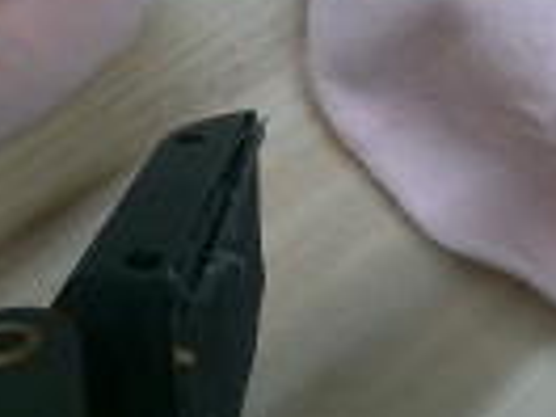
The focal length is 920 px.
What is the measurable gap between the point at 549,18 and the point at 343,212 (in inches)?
1.53

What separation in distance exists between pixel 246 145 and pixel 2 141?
0.152 feet

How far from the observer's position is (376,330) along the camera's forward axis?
12.4cm

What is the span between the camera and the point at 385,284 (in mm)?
126

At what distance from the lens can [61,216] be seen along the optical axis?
0.125m

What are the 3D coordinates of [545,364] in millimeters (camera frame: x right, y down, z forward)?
(37, 22, 125)

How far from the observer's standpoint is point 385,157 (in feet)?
0.420

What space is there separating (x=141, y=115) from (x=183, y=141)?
0.037 m

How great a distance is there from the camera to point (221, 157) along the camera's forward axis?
8.8cm

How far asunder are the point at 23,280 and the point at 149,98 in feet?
0.096

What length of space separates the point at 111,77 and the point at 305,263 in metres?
0.037

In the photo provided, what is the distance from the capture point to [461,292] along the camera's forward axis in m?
0.126

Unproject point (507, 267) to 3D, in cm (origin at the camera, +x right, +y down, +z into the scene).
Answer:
(3.2, 0.8, 12.4)

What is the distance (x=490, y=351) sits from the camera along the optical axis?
0.124 m

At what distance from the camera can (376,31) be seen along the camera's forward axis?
4.91 inches

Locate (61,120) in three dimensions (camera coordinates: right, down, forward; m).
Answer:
(-0.029, -0.012, 0.128)

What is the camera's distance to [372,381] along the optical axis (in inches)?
4.83
